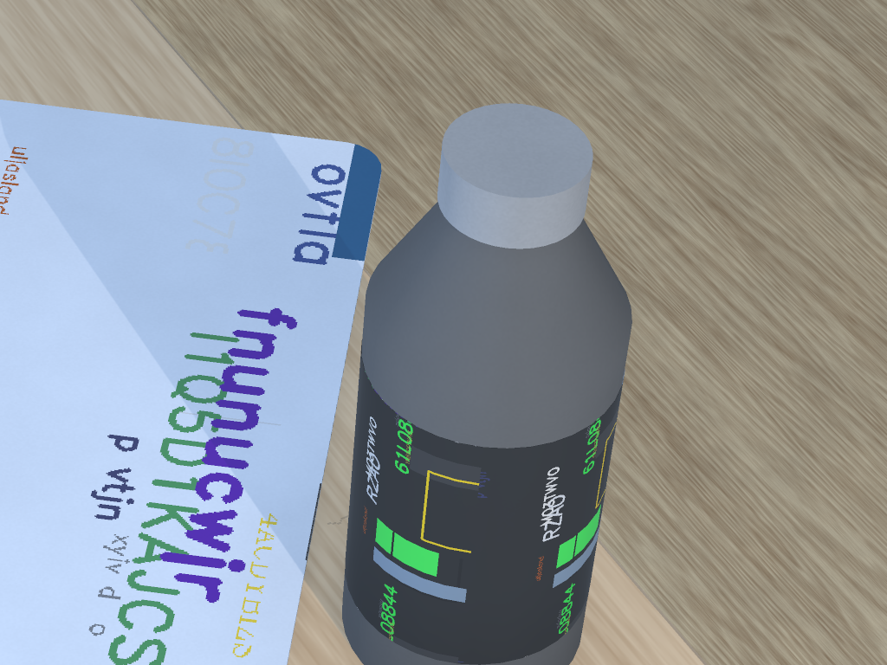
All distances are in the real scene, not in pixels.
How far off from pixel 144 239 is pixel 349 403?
79mm

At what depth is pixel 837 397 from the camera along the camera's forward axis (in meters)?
2.024

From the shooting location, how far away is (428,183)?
85.43 inches

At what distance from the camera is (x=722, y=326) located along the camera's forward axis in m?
2.071

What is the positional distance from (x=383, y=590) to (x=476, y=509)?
1.58 inches

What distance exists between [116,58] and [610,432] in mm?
259

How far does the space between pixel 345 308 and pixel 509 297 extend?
0.550ft

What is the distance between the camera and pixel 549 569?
60.1cm

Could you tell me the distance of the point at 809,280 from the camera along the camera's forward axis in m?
2.117

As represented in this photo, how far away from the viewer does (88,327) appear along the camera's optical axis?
70.6cm

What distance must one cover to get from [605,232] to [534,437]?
157.9cm

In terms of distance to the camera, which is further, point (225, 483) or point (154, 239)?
point (154, 239)

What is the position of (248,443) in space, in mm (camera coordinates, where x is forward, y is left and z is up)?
(680, 47, -27)

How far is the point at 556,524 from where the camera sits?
592 millimetres

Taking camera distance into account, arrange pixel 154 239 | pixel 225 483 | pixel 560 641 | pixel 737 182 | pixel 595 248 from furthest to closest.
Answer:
pixel 737 182, pixel 154 239, pixel 225 483, pixel 560 641, pixel 595 248

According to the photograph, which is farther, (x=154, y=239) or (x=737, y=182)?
(x=737, y=182)

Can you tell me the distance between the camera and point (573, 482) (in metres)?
0.586

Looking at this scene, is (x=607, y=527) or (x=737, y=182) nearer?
(x=607, y=527)

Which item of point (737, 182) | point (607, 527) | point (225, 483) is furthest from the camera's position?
point (737, 182)

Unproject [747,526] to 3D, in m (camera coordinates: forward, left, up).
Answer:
(1.919, -0.209, -0.133)

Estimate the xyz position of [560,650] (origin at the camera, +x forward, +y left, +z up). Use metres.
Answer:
(0.626, -0.026, -0.071)

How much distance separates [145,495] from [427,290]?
5.17 inches

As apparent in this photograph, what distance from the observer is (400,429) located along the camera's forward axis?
577mm
